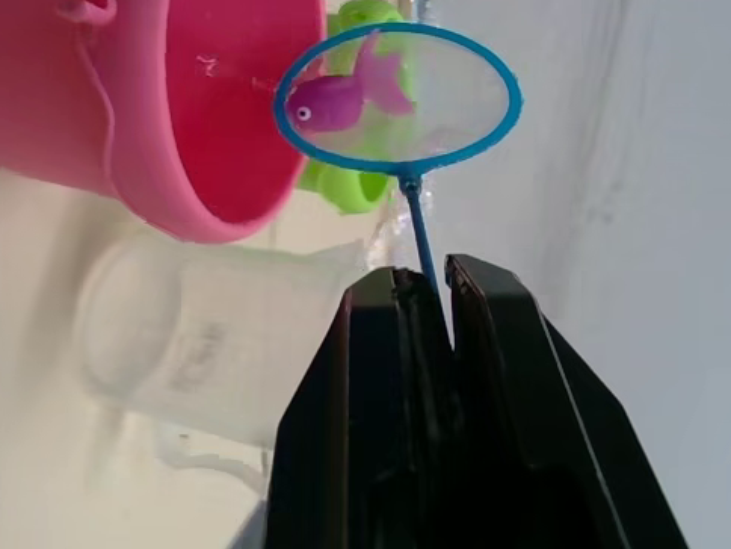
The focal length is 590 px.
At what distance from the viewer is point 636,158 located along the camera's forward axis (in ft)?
2.349

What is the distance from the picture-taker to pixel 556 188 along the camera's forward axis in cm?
75.6

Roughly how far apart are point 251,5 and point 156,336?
0.494ft

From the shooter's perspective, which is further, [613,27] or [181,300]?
[613,27]

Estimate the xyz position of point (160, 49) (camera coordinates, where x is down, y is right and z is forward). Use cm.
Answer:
(-5.3, -4.8, 14.0)

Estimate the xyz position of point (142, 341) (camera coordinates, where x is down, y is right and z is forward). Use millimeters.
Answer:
(30, -101, 278)

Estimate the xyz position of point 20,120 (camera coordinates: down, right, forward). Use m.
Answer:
(-0.042, -0.094, 0.162)

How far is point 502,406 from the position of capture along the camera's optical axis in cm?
6.2

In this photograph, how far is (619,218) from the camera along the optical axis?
745 mm

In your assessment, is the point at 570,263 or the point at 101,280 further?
the point at 570,263

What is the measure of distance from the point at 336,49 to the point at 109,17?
83 mm

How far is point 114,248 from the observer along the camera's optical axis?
0.912ft

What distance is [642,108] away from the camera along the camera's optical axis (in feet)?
2.283

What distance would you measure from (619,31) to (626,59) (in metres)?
0.034

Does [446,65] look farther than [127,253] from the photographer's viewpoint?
No

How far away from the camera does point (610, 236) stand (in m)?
0.756

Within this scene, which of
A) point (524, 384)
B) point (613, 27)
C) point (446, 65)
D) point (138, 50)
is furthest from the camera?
point (613, 27)

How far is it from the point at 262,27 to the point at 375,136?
0.081 m

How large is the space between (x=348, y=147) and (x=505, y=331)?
11.7 cm

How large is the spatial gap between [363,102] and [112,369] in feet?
0.582

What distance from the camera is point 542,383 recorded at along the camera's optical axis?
0.063 m

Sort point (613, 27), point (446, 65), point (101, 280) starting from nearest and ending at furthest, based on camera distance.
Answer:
point (446, 65) → point (101, 280) → point (613, 27)

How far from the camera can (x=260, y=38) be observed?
225 mm
